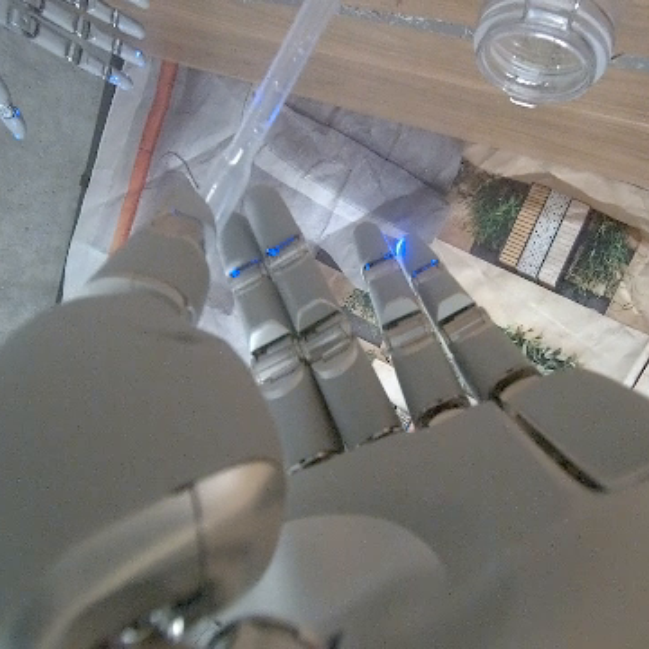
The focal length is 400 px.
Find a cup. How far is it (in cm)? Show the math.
Pixel: (547, 42)
Opposite edges: (475, 54), (612, 54)
Size in pixels = 612 - 475 = 137 px
Physical size ~ 7.3 cm
Distance = focal length * physical size / size in pixels = 400 * 7.3 / 137 = 21.3 cm
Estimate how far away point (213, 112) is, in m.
0.787
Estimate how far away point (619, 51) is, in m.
0.329
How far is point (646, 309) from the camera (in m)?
0.550
